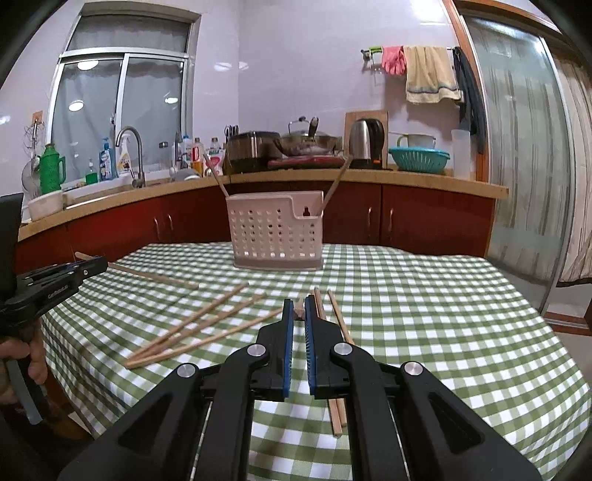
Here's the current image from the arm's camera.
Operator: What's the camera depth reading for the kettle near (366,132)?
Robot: Approx. 32.2 inches.
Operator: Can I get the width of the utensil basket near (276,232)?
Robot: Approx. 7.2 inches.
